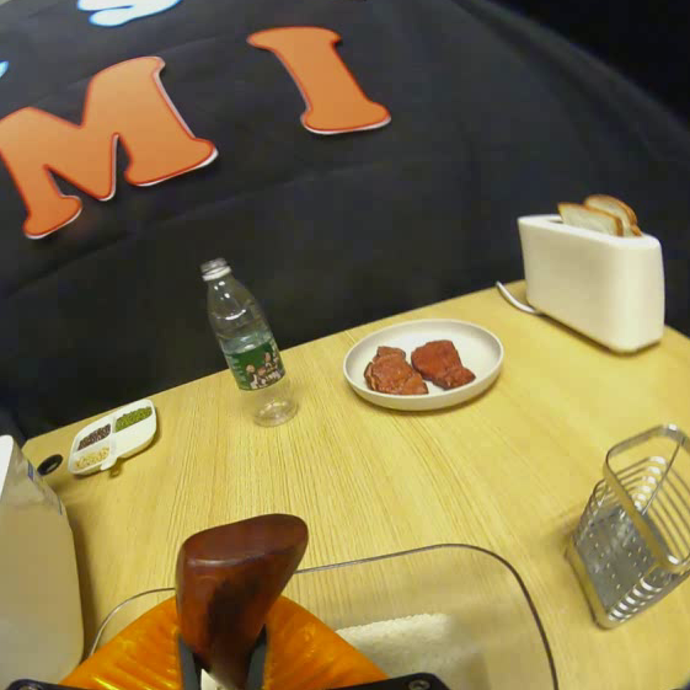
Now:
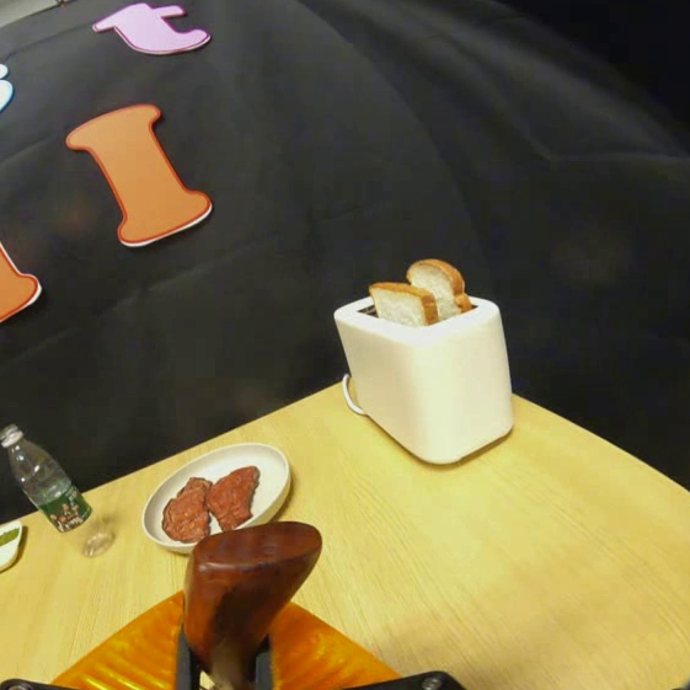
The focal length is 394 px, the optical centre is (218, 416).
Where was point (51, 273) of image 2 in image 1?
[226, 143]
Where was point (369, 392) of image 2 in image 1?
[550, 290]
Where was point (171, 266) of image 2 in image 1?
[348, 158]
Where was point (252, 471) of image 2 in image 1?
[449, 343]
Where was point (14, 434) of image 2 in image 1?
[220, 269]
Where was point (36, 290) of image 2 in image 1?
[211, 154]
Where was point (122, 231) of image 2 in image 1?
[306, 119]
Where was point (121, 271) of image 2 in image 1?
[299, 153]
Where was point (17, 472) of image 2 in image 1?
[220, 314]
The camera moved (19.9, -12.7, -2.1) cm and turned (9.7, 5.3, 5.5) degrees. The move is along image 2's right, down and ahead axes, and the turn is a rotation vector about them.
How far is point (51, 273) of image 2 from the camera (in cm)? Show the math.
In image 1: (226, 143)
Lens distortion: too large to triangulate
Depth by eye ≈ 55.8 cm
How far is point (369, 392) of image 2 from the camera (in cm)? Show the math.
In image 1: (550, 290)
Lens distortion: too large to triangulate
Depth by eye ≈ 44.6 cm
